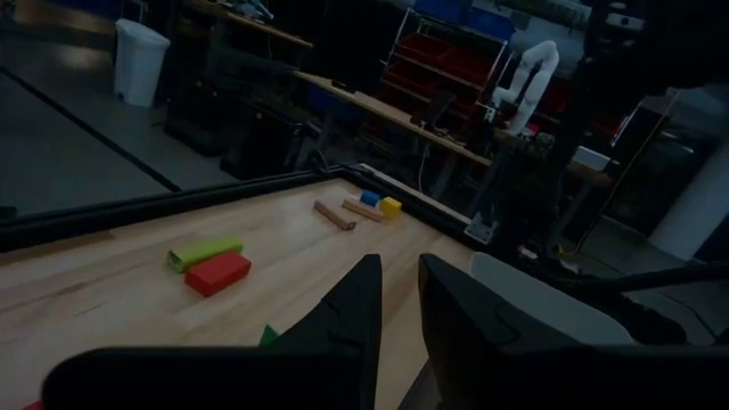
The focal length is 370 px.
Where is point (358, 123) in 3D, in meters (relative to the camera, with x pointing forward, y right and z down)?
(3.854, -0.093, -0.885)

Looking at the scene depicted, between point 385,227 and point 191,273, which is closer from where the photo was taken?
point 191,273

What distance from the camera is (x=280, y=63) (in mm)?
3746

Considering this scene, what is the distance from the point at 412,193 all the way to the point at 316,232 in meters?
0.391

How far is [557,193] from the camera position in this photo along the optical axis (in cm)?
63.9

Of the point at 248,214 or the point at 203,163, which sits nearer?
the point at 248,214

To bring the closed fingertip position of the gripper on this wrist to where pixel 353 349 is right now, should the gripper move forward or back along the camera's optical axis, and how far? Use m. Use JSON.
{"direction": "back", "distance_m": 0.053}

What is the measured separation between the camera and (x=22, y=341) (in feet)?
0.787

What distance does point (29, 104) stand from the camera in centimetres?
250.5

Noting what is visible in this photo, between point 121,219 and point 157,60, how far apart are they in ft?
11.303

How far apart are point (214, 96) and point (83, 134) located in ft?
2.903

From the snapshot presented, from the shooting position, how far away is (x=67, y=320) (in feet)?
0.869

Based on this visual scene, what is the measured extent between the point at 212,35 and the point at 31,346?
3674mm

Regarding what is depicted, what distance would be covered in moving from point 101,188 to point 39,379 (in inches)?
83.63

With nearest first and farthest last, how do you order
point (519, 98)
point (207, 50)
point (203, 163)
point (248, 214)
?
point (248, 214) < point (519, 98) < point (203, 163) < point (207, 50)

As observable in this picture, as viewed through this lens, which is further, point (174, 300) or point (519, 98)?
point (519, 98)

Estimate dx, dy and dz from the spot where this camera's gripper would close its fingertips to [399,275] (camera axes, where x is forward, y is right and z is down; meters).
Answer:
(0.404, 0.035, 0.074)

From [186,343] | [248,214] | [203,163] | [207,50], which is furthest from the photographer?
[207,50]

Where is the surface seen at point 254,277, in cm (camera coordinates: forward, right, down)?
(39.0, -11.9, 7.3)

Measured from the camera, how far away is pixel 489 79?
11.697 feet

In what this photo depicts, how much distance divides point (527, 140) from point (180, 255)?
2.493 metres

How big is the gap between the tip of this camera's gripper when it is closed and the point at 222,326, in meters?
0.259

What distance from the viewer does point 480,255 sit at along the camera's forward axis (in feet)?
1.521

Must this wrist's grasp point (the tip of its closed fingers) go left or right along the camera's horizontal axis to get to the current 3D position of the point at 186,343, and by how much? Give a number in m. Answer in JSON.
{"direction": "left", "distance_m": 0.152}

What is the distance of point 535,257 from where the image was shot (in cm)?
73.7

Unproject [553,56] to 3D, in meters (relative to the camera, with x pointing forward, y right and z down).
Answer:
(2.264, 1.150, -0.941)

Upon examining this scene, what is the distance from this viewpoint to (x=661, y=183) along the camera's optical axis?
4.117m
